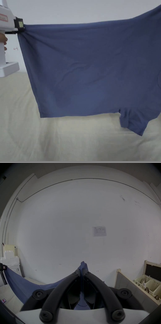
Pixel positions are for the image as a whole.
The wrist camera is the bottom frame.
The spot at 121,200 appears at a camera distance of 34.5 inches.
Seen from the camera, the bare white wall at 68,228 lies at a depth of 37.4 inches.
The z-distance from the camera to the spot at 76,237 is 36.5 inches.
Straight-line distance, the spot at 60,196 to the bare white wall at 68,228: 33.6 inches.
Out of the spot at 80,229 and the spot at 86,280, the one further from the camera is the spot at 80,229.
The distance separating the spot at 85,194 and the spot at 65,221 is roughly 29.2 inches.
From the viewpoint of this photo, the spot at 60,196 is 40.5 inches away.
